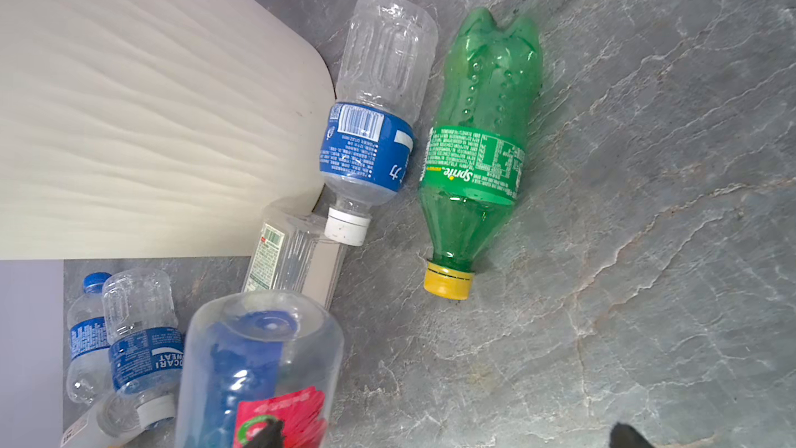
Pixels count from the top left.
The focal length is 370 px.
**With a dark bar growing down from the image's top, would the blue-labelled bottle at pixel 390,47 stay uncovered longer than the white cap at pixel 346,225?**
No.

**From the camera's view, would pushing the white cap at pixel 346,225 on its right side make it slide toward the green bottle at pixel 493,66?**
No.

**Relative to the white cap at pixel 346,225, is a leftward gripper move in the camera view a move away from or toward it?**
Toward.

